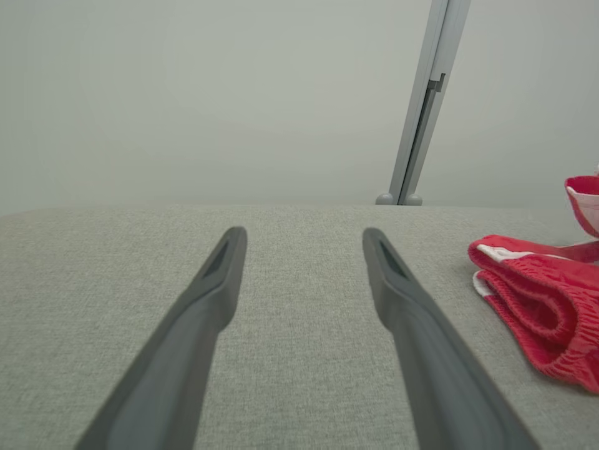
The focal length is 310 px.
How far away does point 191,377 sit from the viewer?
0.064 meters

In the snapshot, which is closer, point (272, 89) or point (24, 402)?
point (24, 402)

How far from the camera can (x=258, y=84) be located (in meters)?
0.557

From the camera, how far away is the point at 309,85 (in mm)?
562

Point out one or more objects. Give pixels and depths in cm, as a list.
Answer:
- elastic waistband [540, 305]: 20.4 cm

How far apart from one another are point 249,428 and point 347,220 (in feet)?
0.788

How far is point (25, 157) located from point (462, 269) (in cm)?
79.1

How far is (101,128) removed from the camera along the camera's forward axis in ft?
1.922

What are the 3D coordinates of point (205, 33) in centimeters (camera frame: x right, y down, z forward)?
(-15.9, -32.4, 50.9)

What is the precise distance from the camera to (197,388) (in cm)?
6.6

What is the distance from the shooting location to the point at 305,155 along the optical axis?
63.7 centimetres

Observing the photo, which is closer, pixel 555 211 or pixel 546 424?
pixel 546 424

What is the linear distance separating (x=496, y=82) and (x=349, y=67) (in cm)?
30.0

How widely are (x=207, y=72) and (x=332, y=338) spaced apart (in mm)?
518

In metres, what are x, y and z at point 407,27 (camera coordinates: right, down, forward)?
(0.190, -0.350, 0.515)

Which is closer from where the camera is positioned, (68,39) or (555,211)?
(555,211)

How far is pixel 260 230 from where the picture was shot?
330 millimetres

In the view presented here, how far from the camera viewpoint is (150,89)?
553 millimetres
